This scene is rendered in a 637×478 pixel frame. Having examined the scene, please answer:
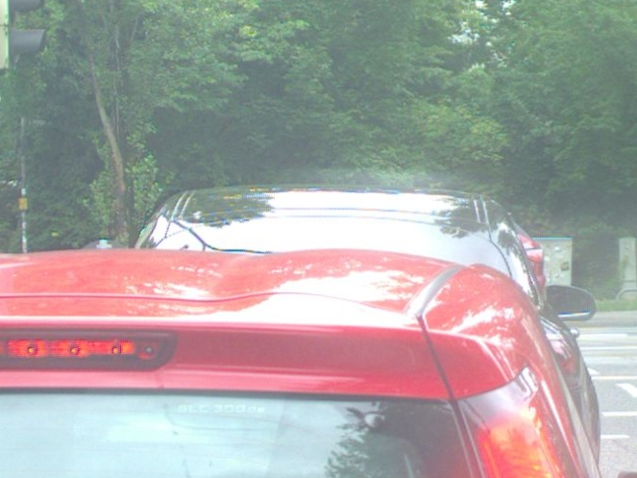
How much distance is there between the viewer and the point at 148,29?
53.1m

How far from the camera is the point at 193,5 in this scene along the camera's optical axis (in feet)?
171

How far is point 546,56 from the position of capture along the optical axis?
69.0m

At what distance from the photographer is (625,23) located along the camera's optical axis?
192ft

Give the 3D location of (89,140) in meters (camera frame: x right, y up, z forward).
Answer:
(-4.11, 1.75, 59.59)

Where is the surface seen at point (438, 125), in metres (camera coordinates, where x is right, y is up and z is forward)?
(2.17, 2.04, 59.62)

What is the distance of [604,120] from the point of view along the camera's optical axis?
60032 millimetres

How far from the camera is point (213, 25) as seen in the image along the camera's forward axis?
52.4 meters

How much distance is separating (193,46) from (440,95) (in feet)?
33.2

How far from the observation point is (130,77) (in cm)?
5284

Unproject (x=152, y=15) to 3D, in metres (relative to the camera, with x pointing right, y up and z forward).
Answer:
(-2.63, 3.52, 52.51)

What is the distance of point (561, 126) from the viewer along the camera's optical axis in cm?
5937

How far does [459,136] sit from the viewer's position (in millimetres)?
59673

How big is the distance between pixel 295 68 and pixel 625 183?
20.8 ft
